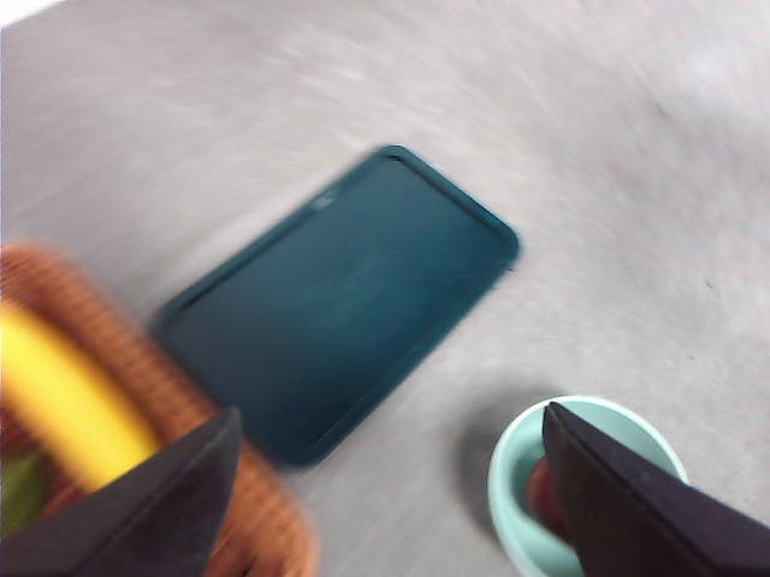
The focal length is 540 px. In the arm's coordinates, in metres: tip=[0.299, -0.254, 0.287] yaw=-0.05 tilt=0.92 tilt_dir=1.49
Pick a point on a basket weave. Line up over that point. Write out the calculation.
Basket weave: at (266, 540)
Going straight down, the gripper lands at: (381, 559)
Gap right in the picture: about -0.064 m
Gap up in the picture: about 0.005 m
Picture right, in the arm's axes = (cos(yaw), sin(yaw)) = (cos(-0.05), sin(-0.05)) = (0.999, -0.050)
Picture up, in the arm's axes = (-sin(yaw), cos(yaw)) = (0.050, 0.999)
Move = gap right * picture right + gap up * picture up = -0.064 * (0.999, -0.050) + 0.005 * (0.050, 0.999) = (-0.064, 0.008) m
New position = tip + move = (0.299, -0.254) + (-0.064, 0.008) = (0.235, -0.246) m
Length of the move = sqrt((-0.064)^2 + 0.008^2) = 0.064 m
Lined up already (within 0.02 m)? 0.064 >= 0.02, so no
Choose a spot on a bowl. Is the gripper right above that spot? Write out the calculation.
Bowl: at (535, 549)
Going straight down, the gripper lands at: (381, 559)
Gap right in the picture: about 0.099 m
Gap up in the picture: about 0.006 m
Picture right, in the arm's axes = (cos(yaw), sin(yaw)) = (cos(-0.05), sin(-0.05)) = (0.999, -0.050)
Picture up, in the arm's axes = (-sin(yaw), cos(yaw)) = (0.050, 0.999)
Move = gap right * picture right + gap up * picture up = 0.099 * (0.999, -0.050) + 0.006 * (0.050, 0.999) = (0.099, 0.001) m
New position = tip + move = (0.299, -0.254) + (0.099, 0.001) = (0.398, -0.253) m
Length of the move = sqrt(0.099^2 + 0.001^2) = 0.099 m
Lined up (within 0.02 m)? 0.099 >= 0.02, so no
